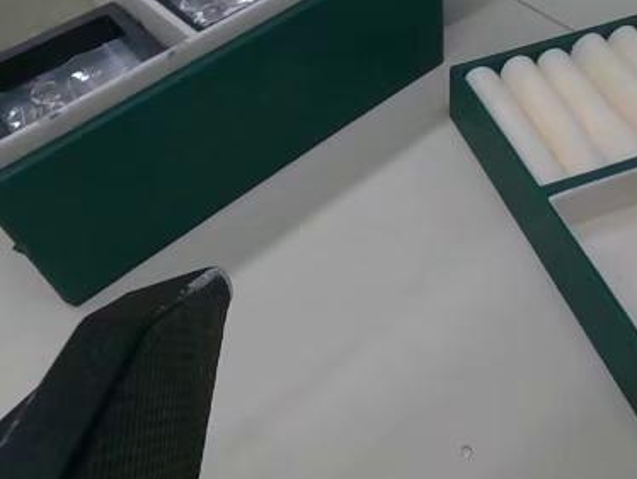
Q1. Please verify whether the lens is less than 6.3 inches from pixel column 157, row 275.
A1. no

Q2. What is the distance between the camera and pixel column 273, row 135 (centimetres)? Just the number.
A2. 23.5

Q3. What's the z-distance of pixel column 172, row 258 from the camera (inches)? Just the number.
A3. 9.1

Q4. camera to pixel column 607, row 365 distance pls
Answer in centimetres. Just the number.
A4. 18.2

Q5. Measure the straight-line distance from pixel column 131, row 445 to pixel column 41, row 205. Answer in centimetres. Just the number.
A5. 14.5

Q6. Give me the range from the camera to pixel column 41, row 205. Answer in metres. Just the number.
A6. 0.198

